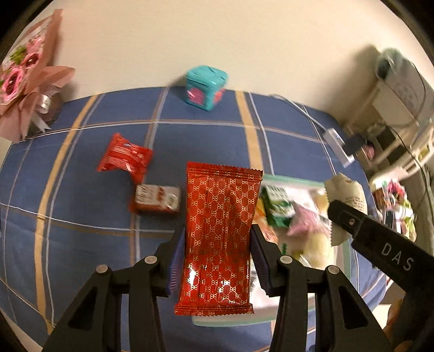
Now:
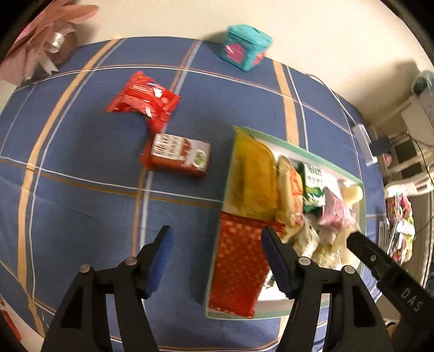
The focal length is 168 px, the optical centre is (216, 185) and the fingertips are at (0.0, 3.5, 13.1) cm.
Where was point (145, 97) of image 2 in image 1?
[124, 157]
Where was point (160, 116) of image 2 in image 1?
[139, 170]
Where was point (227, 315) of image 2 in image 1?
[218, 321]
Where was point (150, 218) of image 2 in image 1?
[142, 251]
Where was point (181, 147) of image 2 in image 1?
[156, 194]
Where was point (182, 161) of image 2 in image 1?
[159, 205]
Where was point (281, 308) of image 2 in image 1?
[269, 314]
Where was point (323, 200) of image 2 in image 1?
[292, 209]
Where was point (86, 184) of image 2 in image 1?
[89, 229]
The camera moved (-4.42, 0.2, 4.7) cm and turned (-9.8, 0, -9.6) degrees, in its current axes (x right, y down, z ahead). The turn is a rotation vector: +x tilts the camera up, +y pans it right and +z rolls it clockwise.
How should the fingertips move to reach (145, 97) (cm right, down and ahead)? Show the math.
Match in image 1: (124, 157)
Lens distortion: too large to triangulate
Estimated depth ~ 17.0 cm
Right of the camera ~ -8.6 cm
Down from the camera ~ -10.8 cm
Offset = (right, down, depth) - fingertips = (-8.6, -10.8, 17.0) - (0.0, 3.5, 13.1) = (-8.6, -14.3, 3.9) cm
Between the fingers? no
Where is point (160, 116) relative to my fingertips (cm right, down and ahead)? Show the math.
Match in image 1: (139, 170)
Lens distortion: too large to triangulate
Estimated depth ~ 20.0 cm
Right of the camera ~ -7.3 cm
Down from the camera ~ -9.2 cm
Offset = (right, down, depth) - fingertips = (-7.3, -9.2, 20.0) - (0.0, 3.5, 13.1) = (-7.3, -12.7, 6.9) cm
Between the fingers? no
